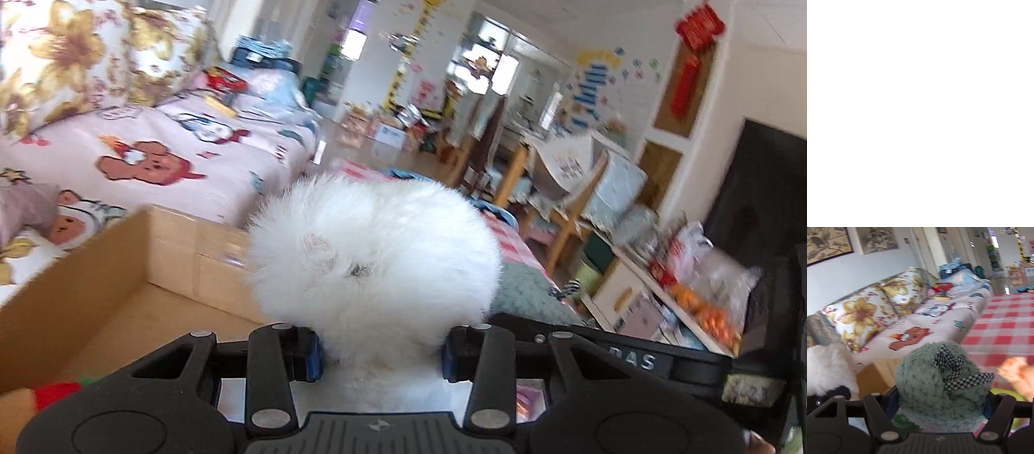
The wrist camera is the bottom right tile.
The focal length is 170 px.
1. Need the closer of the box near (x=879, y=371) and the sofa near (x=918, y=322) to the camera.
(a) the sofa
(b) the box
(b) the box
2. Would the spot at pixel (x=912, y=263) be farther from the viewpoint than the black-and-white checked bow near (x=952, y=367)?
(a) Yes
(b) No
(a) Yes
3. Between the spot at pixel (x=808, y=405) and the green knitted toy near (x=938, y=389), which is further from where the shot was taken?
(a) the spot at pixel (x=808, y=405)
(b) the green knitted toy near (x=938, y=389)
(a) the spot at pixel (x=808, y=405)
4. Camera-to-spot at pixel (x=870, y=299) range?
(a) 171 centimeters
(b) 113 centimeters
(b) 113 centimeters
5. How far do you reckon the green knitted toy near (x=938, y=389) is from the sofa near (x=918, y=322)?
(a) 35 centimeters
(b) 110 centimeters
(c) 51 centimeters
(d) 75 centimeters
(b) 110 centimeters
